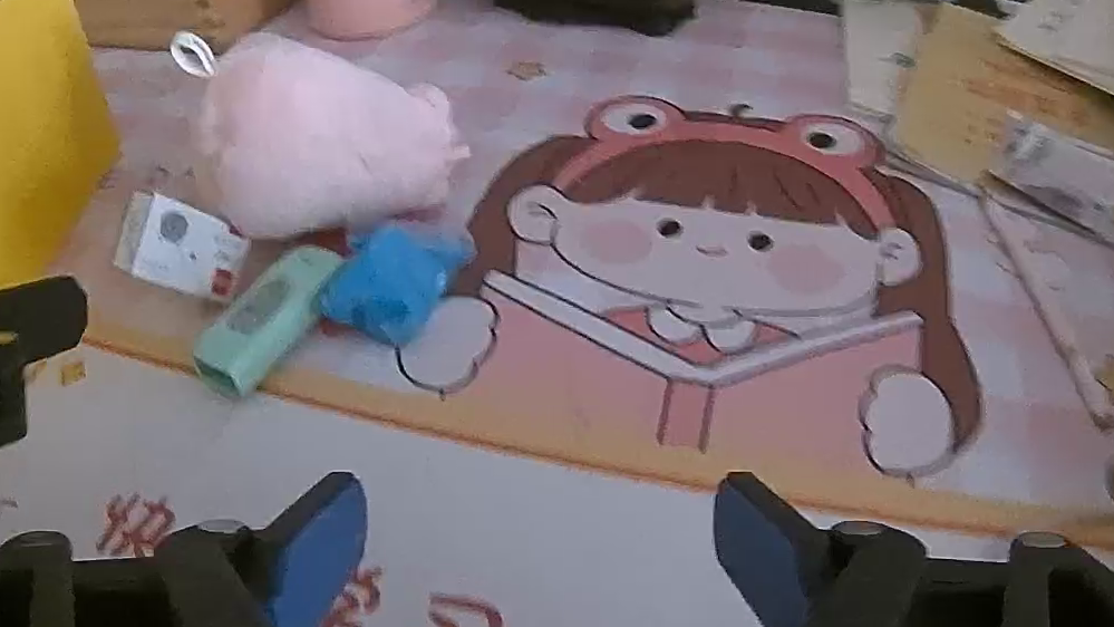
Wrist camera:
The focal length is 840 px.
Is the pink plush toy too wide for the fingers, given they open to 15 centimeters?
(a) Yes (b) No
b
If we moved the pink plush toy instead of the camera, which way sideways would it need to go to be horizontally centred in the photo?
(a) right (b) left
a
